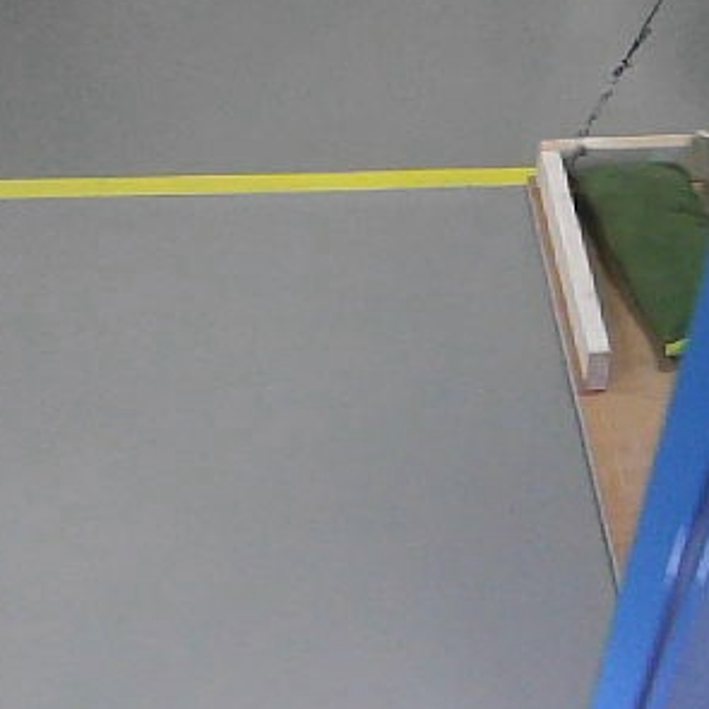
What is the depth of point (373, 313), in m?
1.912
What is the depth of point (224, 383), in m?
1.827
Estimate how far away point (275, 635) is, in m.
1.536
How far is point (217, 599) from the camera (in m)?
1.566
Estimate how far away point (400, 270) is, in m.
1.987
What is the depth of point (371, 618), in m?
1.546
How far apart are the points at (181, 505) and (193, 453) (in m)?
0.097
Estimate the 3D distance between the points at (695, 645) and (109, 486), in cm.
99.6
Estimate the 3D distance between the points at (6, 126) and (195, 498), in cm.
108.8
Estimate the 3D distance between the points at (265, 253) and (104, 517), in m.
0.599
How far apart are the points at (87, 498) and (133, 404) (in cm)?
18.6
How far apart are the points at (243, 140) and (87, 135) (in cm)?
30.5
